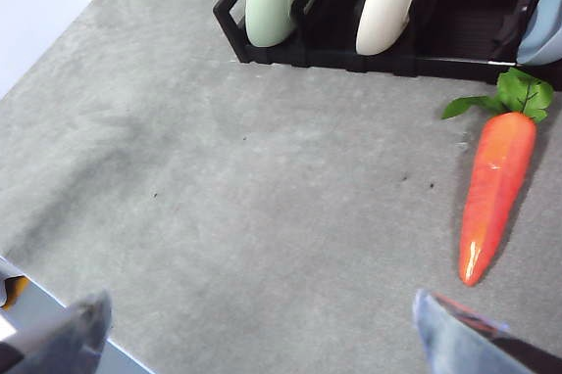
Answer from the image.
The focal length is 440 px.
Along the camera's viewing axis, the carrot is 35.8 centimeters out.
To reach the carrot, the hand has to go right.
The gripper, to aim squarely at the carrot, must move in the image up.
